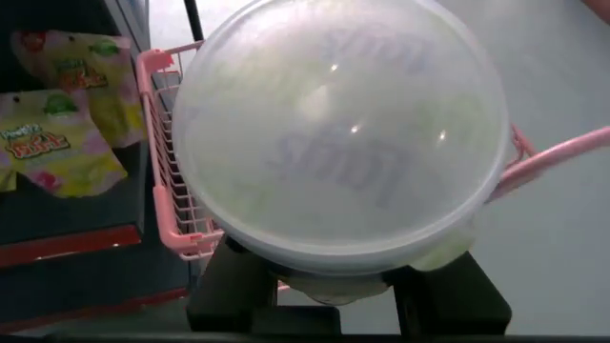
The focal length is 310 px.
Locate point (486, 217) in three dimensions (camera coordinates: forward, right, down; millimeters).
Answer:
(1211, 706, 174)

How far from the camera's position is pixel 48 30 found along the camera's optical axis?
19.17 inches

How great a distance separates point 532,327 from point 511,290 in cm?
12.1

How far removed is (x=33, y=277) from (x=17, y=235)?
1.424 ft

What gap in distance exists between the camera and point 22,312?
80.1 centimetres

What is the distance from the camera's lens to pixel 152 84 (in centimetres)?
45.2

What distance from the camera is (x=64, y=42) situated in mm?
488

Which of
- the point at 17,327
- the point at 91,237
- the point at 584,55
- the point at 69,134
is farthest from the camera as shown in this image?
the point at 584,55

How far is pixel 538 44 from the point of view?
1852mm

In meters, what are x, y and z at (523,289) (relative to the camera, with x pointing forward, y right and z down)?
(1.105, 0.774, 0.411)

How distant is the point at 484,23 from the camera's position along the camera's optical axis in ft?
6.201

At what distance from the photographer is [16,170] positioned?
47.6 centimetres

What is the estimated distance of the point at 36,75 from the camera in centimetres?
51.4

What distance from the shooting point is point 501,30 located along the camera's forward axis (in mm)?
1876

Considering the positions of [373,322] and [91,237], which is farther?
[373,322]

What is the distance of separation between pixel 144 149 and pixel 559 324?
4.540 feet

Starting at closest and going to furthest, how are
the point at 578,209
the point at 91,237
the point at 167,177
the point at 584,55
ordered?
the point at 167,177 → the point at 91,237 → the point at 578,209 → the point at 584,55

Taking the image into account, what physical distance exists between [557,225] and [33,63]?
1647mm

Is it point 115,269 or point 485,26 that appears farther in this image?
point 485,26

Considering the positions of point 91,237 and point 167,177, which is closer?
point 167,177

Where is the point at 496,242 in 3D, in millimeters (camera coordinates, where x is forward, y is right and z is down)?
(1169, 717, 261)

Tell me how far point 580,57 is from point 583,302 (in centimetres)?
149.0

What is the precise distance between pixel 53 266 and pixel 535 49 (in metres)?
2.462
